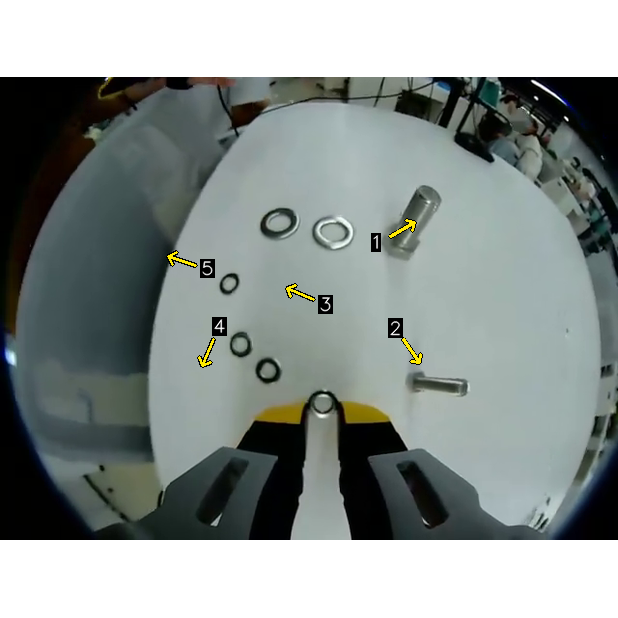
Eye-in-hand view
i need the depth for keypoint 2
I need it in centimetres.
14.0 centimeters.
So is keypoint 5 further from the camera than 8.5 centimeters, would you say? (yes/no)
Yes.
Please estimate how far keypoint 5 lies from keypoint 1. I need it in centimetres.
24.6 centimeters.
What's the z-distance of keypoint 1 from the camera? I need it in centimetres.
12.3 centimeters.
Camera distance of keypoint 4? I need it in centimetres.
14.2 centimeters.
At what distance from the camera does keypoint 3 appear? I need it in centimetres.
15.6 centimeters.
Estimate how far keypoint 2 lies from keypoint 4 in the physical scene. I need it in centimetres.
17.0 centimeters.
